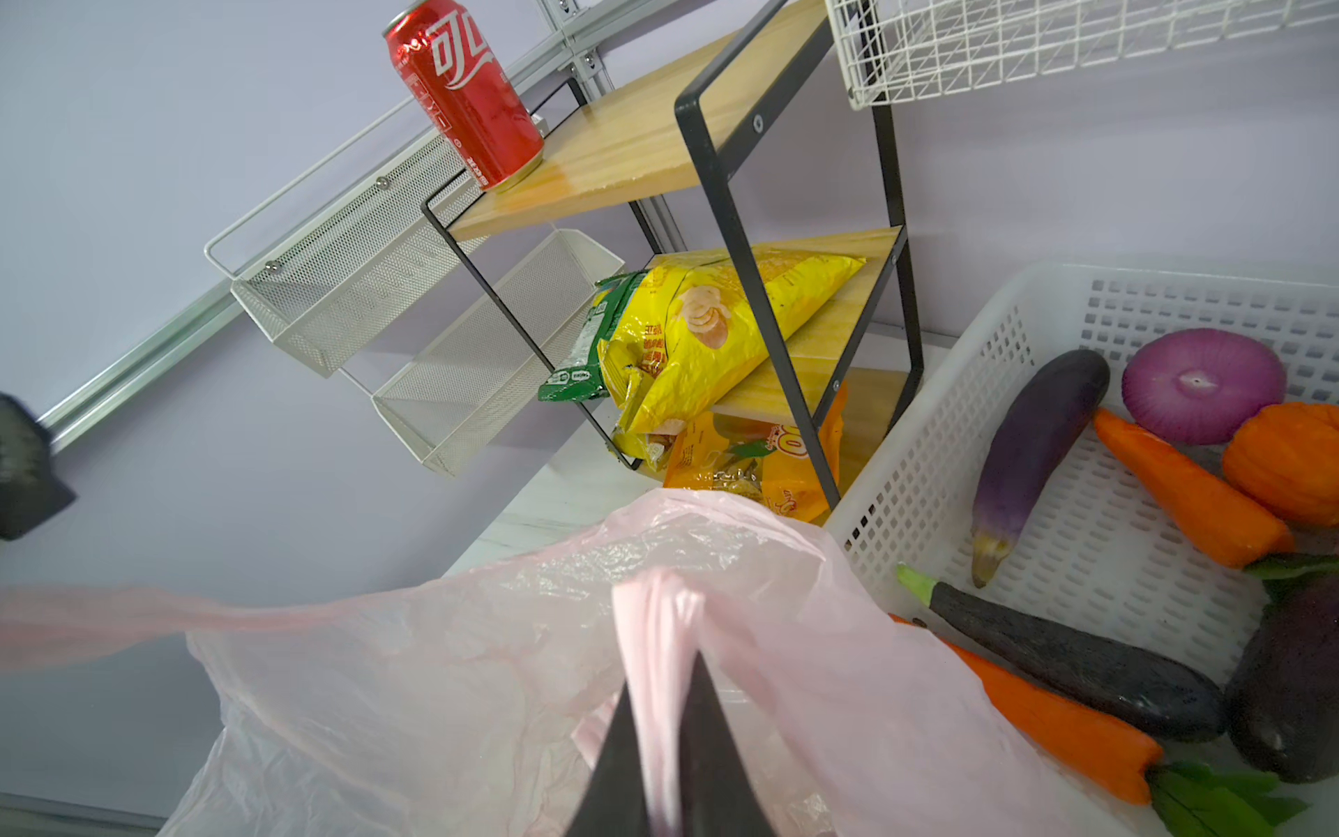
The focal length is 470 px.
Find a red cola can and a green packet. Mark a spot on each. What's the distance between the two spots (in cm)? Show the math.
Red cola can: pixel (443, 59), depth ≈ 31.9 cm
Green packet: pixel (574, 381), depth ≈ 45.6 cm
Gap across the image ≈ 20.8 cm
Depth gap = 45.6 - 31.9 = 13.7 cm
Straight-line distance = √(gap across the image² + depth gap²) = √(20.8² + 13.7²) = 24.9 cm
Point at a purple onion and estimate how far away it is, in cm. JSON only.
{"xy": [1201, 379], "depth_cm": 30.6}
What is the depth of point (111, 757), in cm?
55.4
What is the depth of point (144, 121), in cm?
43.0
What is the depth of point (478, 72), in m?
0.331
